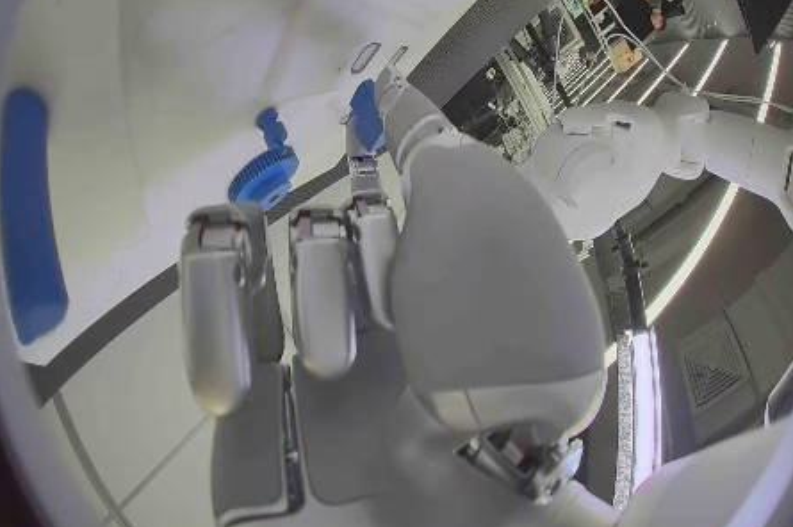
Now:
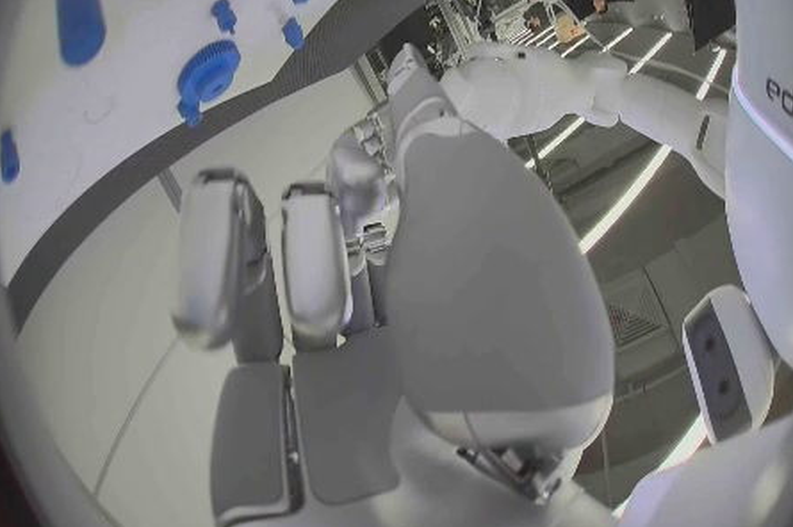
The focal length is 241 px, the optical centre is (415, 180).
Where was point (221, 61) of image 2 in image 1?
[277, 170]
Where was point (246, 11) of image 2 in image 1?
[299, 119]
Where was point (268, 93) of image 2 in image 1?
[332, 176]
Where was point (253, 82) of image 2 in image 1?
[316, 173]
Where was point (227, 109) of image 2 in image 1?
[289, 198]
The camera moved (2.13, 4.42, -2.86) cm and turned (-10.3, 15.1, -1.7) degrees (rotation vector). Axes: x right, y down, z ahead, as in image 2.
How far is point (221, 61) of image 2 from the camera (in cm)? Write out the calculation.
Match in image 1: (277, 170)
Lens distortion: too large to triangulate
Estimated depth ~ 15.2 cm
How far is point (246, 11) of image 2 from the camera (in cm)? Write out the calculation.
Match in image 1: (299, 119)
Lens distortion: too large to triangulate
Estimated depth ~ 14.4 cm
